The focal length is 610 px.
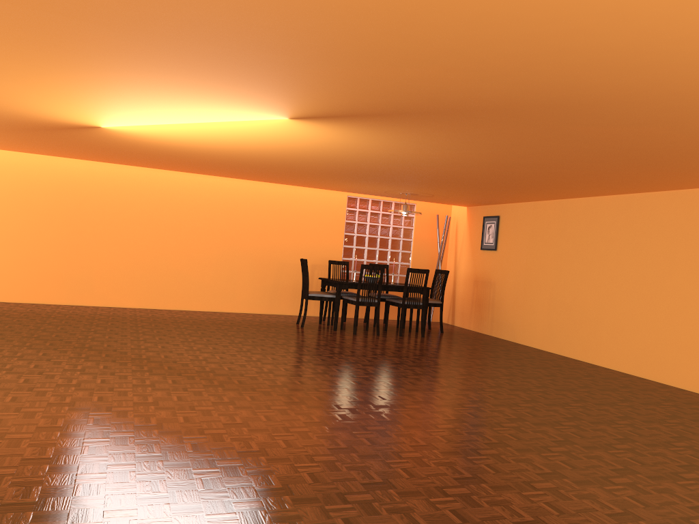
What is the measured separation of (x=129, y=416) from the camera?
9.96 ft

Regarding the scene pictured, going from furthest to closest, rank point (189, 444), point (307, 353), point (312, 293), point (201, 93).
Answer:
point (312, 293), point (307, 353), point (201, 93), point (189, 444)

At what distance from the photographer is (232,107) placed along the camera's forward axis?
359 cm

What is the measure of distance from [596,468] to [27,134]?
202 inches

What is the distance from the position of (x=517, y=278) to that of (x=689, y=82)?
16.8 feet

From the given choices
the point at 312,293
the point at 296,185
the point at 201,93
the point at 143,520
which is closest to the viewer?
the point at 143,520

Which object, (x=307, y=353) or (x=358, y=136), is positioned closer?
(x=358, y=136)

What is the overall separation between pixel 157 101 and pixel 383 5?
2.08 meters

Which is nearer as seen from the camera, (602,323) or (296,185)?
(602,323)

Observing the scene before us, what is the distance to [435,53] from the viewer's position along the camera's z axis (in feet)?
7.74

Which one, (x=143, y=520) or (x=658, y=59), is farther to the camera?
(x=658, y=59)

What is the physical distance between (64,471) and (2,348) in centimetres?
262

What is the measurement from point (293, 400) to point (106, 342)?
2196mm

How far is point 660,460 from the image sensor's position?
3051 millimetres

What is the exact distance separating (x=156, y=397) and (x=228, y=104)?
5.69ft

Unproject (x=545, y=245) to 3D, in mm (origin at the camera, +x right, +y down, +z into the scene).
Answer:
(2256, -193, 6982)

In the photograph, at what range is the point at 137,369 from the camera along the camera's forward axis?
162 inches

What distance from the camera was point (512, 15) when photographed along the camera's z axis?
1939mm

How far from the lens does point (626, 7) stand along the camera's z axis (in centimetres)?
181

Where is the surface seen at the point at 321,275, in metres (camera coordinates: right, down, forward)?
(-0.39, 0.19, 8.39)

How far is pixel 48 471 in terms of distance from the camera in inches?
89.3

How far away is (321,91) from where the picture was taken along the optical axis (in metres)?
3.07

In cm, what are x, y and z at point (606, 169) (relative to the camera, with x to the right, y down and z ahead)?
(196, -71, 462)
